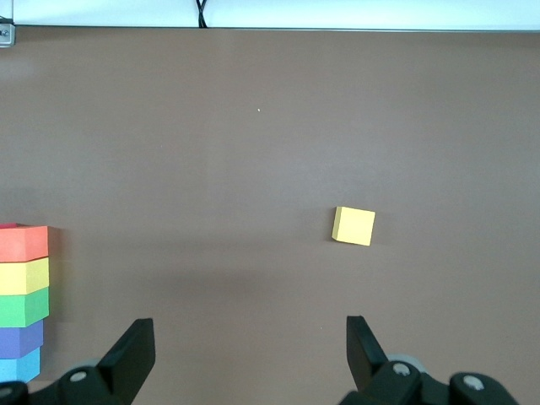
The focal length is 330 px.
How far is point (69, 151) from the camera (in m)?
0.664
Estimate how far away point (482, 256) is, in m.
0.636
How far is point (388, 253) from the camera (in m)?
0.643
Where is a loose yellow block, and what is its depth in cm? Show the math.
Location: (353, 226)
Opposite edges: (350, 243), (356, 208)
Size in pixels = √((356 − 350)² + (243 − 208)²) = 36 px
Real size ≈ 6.2 cm
Distance = focal length × real size ÷ size in pixels = 330 × 6.2 ÷ 36 = 56.8 cm
